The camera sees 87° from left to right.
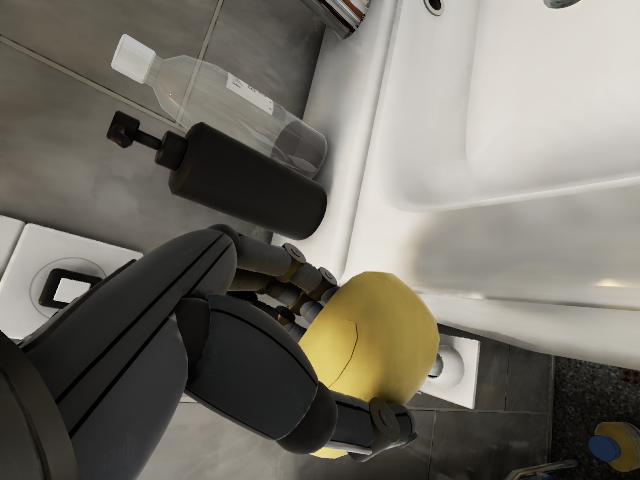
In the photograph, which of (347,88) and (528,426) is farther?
(528,426)

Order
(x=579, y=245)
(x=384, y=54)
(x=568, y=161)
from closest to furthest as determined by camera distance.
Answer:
1. (x=579, y=245)
2. (x=568, y=161)
3. (x=384, y=54)

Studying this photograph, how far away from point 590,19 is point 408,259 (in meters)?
0.27

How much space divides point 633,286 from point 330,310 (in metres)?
0.13

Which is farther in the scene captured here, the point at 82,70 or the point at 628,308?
the point at 82,70

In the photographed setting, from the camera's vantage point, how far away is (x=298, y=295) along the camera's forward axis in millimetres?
167

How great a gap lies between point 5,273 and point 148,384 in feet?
0.89

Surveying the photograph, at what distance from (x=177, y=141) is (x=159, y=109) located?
0.340 ft

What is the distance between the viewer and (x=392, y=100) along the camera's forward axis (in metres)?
0.32

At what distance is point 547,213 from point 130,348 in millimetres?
195

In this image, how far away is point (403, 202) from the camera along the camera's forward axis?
265mm

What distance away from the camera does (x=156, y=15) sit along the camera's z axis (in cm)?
32.9

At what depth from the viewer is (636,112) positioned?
0.24m

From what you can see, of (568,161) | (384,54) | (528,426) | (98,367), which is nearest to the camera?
(98,367)

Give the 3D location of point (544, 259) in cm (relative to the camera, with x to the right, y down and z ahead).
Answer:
(11.4, 1.0, 17.0)

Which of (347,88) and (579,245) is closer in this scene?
(579,245)

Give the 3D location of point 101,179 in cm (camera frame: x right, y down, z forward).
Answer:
(-19.1, -5.3, 29.2)

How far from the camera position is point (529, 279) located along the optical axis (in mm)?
172

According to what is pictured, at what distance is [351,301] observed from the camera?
0.453 feet

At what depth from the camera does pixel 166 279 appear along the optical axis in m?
0.08

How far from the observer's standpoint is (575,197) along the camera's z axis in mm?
168

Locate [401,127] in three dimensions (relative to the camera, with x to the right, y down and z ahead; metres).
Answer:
(0.076, -0.106, 0.314)

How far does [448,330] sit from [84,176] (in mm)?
578
